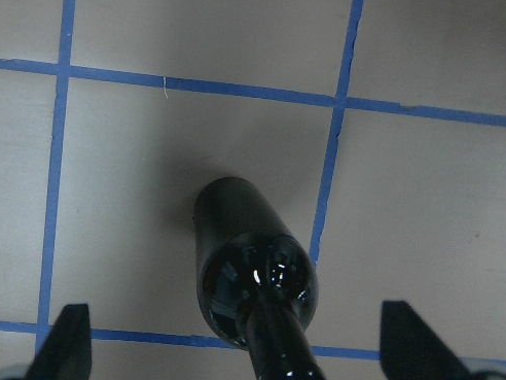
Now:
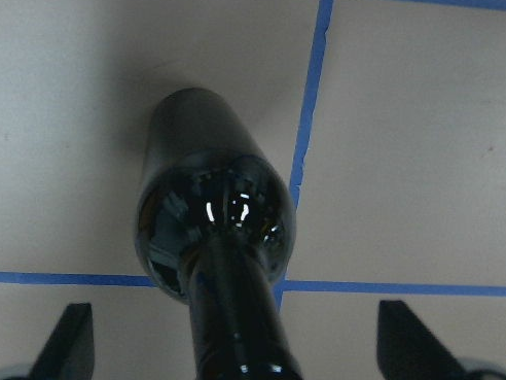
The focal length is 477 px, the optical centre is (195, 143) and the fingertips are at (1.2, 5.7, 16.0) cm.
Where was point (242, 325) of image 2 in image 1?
[287, 349]
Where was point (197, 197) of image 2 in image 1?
[247, 265]
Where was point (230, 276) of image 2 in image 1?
[276, 322]
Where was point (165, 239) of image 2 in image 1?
[224, 296]
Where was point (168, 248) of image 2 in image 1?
[227, 303]
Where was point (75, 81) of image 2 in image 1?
[137, 169]
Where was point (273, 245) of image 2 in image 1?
[302, 304]
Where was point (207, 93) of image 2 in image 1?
[244, 182]
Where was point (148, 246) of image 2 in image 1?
[211, 301]
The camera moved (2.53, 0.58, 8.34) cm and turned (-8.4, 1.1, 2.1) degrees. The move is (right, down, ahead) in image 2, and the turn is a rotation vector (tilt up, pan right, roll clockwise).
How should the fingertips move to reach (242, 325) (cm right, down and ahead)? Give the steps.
In image 1: (287, 349)
Lens distortion: small
Without the rotation = (287, 349) rotated by (8.4, -1.1, -2.1) degrees = (279, 267)
Disparity in y = 267 - 325 = -58 px
Pixels from centre = 267 - 143 = 124 px
Depth = (focal length * move down - pixels from centre * move ahead) / disparity = (477 * 0.58 - 124 * 8.34) / (-58) = (276.66 - 1034.16) / (-58) = -757.5 / (-58) = 13.1 cm
Right of the camera = (x - centre x) * depth / focal length = (242 - 195) * 13.1 / 477 = 1.3 cm
Down from the camera = (y - centre y) * depth / focal length = (325 - 143) * 13.1 / 477 = 5.0 cm
Offset = (right, down, depth) - fingertips = (1.3, 5.0, 13.1) - (1.2, 5.7, 16.0) = (0.1, -0.7, -2.9) cm
Is that point where the fingertips would close? maybe
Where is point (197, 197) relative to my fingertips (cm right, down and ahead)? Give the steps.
In image 1: (247, 265)
Lens distortion: small
Without the rotation = (247, 265) rotated by (8.4, -1.1, -2.1) degrees = (240, 191)
Disparity in x = 240 - 197 = 43 px
Pixels from centre = 240 - 195 = 45 px
Depth = (focal length * move right - pixels from centre * move ahead) / disparity = (477 * 2.53 - 45 * 8.34) / 43 = (1206.81 - 375.3) / 43 = 831.51 / 43 = 19.3 cm
Right of the camera = (x - centre x) * depth / focal length = (197 - 195) * 19.3 / 477 = 0.1 cm
Down from the camera = (y - centre y) * depth / focal length = (197 - 143) * 19.3 / 477 = 2.2 cm
Offset = (right, down, depth) - fingertips = (0.1, 2.2, 19.3) - (1.2, 5.7, 16.0) = (-1.1, -3.5, 3.3) cm
Is that point where the fingertips would close? no
